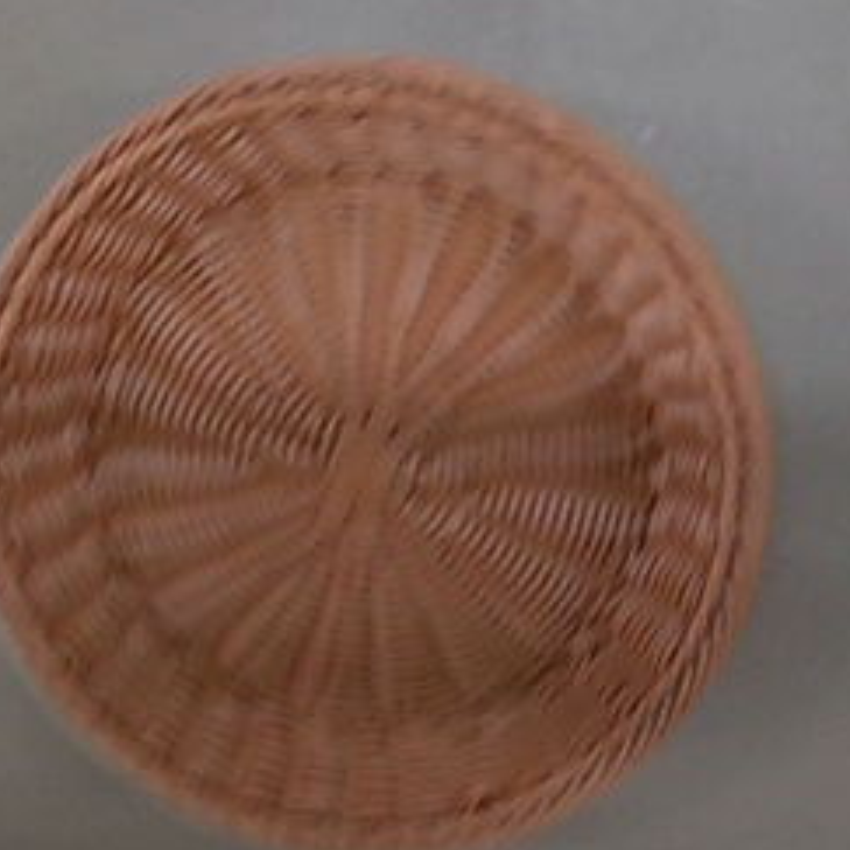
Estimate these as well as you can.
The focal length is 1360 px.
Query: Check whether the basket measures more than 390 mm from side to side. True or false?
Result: False.
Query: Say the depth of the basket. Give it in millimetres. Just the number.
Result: 524
